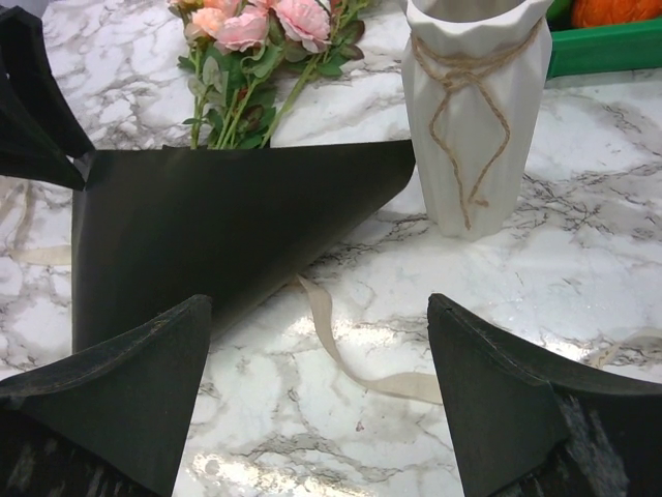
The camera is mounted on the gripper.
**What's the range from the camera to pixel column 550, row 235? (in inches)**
14.2

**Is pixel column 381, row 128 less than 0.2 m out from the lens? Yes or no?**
no

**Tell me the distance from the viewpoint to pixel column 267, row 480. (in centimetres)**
36.2

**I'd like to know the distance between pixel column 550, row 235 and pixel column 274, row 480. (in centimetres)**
33.0

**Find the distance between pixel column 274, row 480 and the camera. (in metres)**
0.360

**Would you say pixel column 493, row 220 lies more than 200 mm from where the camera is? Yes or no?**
yes

